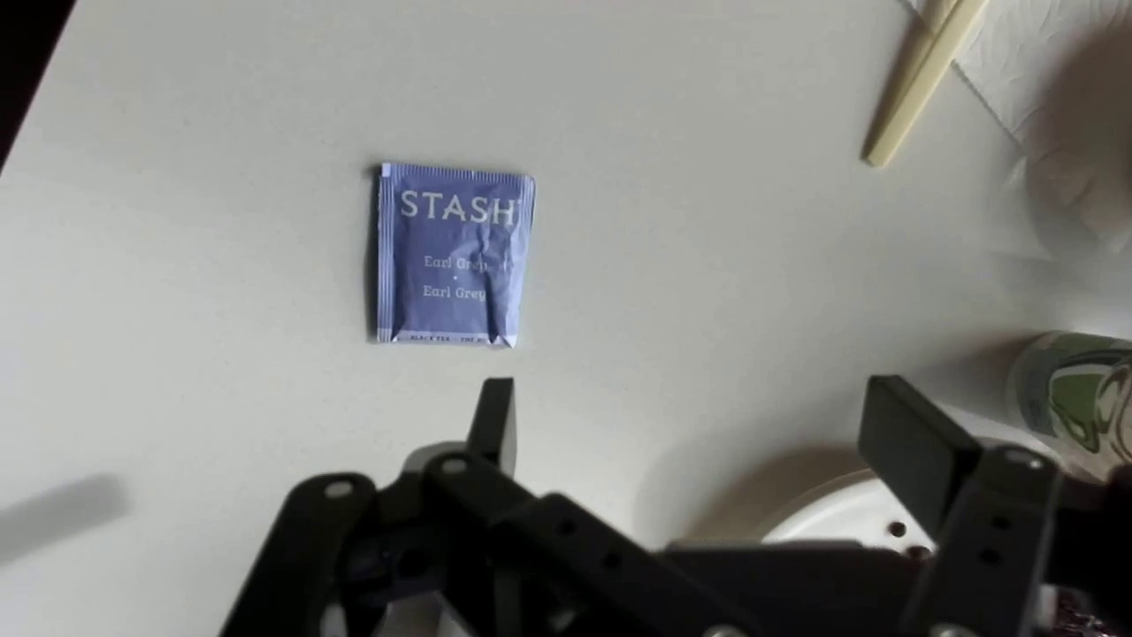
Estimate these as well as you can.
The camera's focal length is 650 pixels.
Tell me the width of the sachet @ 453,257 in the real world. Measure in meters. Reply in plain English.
The span of the sachet @ 453,257 from edge to edge is 0.065 meters.
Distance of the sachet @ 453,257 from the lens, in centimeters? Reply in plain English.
From the lens, the sachet @ 453,257 is about 28.1 centimeters away.
